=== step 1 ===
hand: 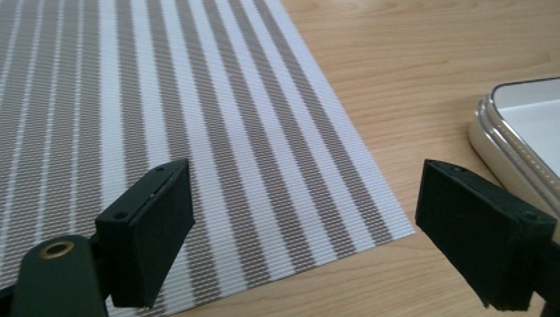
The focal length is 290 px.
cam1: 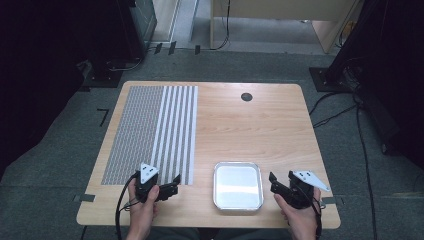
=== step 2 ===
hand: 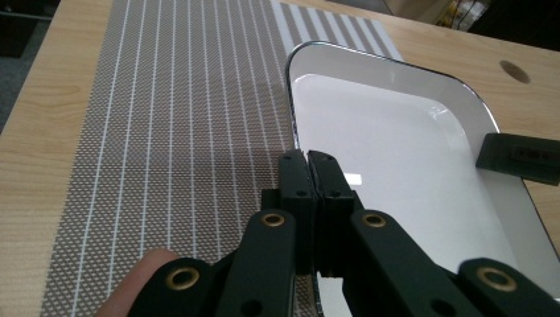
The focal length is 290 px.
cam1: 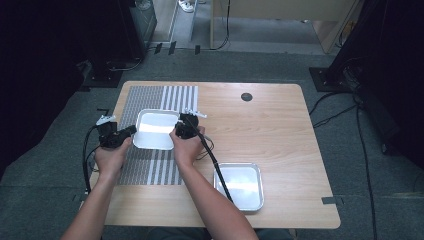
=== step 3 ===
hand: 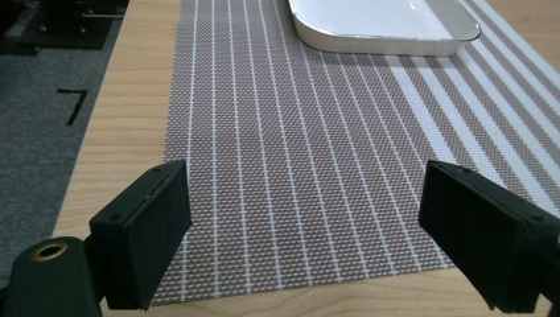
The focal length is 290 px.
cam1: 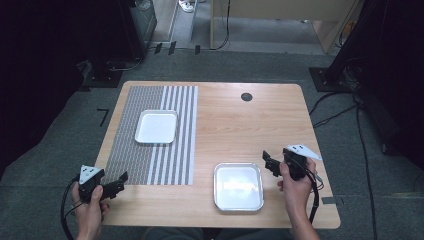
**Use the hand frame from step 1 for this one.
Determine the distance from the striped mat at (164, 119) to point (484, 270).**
16.1 centimetres

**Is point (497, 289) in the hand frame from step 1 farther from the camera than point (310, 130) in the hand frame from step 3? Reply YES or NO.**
NO

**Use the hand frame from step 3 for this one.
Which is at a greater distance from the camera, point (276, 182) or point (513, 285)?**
point (276, 182)

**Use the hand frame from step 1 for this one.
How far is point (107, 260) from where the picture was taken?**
6.3 centimetres

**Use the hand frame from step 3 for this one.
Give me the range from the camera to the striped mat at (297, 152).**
15.7 centimetres

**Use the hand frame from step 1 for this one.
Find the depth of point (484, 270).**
6.8 centimetres

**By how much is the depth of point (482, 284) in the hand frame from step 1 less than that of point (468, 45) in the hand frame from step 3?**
17.2 centimetres

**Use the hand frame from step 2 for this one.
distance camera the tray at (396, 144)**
19.8 centimetres

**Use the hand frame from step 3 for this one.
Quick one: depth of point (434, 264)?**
13.0 centimetres

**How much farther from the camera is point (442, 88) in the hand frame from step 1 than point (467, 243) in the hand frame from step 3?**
15.3 centimetres

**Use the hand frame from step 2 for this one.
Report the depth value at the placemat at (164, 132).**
18.6 centimetres

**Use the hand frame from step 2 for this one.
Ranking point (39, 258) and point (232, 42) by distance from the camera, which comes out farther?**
point (232, 42)

